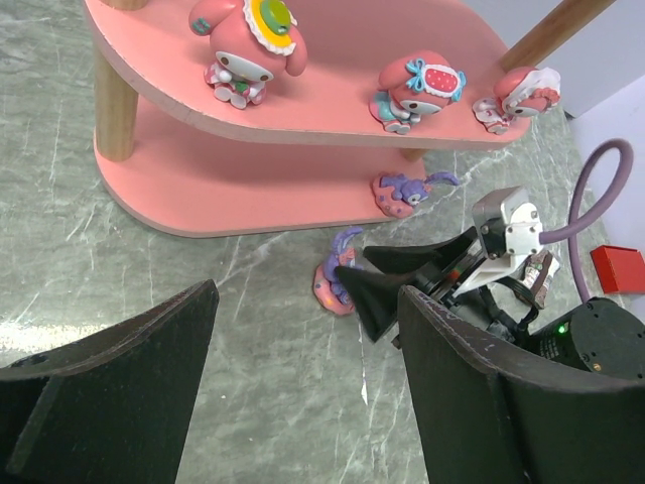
**Question:** What distance is the point at [482, 333] from the camera at (millimeters)?
**Answer:** 96

**Question:** What depth does the camera see the point at [587, 336] at (millimeters)?
**Answer:** 230

**Question:** Of the point at [446, 316] and the point at [374, 305], which lies nearer to the camera?
**Answer:** point at [446, 316]

**Question:** From where this photo was taken, how far away is the point at [612, 96] (millimeters)?
**Answer:** 841

**Question:** Which is closest to the camera between the point at [350, 169] and the point at [101, 353]?
**Answer:** point at [101, 353]

**Question:** Please determine how far apart the point at [612, 96] and the point at [101, 353] are. Measure in millimeters.
**Answer:** 1071

